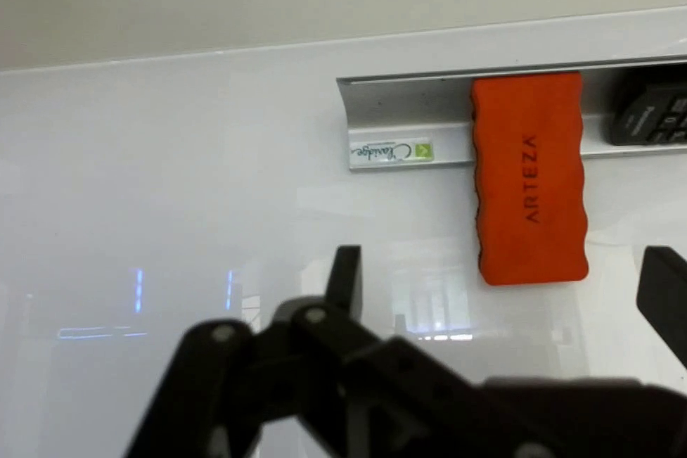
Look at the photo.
Suppose the arm on whichever side of the frame is closer handles the orange eraser. Is that the right-side arm?
yes

Suppose a half-photo thumbnail must include the orange eraser. Which half, left or right, should it show?
right

